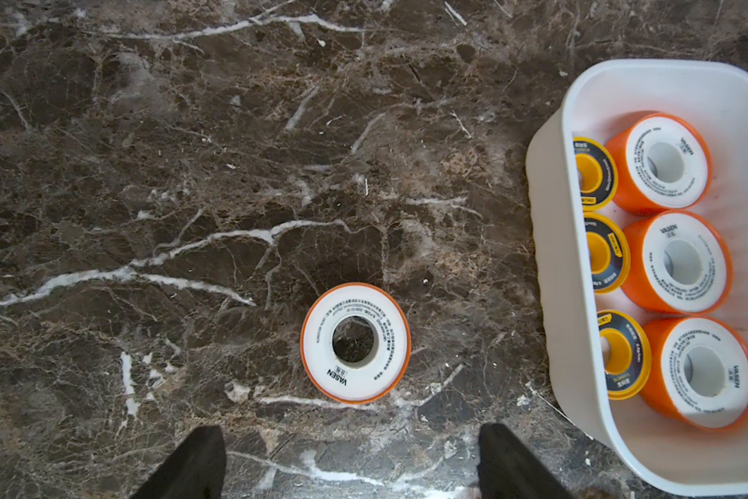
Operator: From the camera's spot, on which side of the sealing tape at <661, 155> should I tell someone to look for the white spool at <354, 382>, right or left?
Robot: left
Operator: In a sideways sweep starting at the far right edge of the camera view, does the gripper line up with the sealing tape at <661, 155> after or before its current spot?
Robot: before
